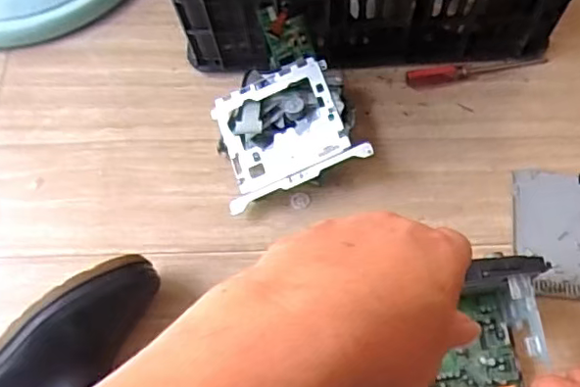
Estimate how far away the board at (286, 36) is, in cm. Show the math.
Edges: (270, 4), (285, 64)
Actual size parallel to the image plane ≈ 7.4 cm
Size in the image = √((285 − 270)² + (64 − 4)²) = 62 px
Focal length ≈ 590 px
Distance = focal length × actual size / size in the image = 590 × 7.4 / 62 = 70.4 cm
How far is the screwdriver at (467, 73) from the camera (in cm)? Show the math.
Edges: (405, 82), (547, 59)
Actual size parallel to the image plane ≈ 19.4 cm
Size in the image = √((547 − 405)² + (82 − 59)²) = 144 px
Distance = focal length × actual size / size in the image = 590 × 19.4 / 144 = 79.5 cm
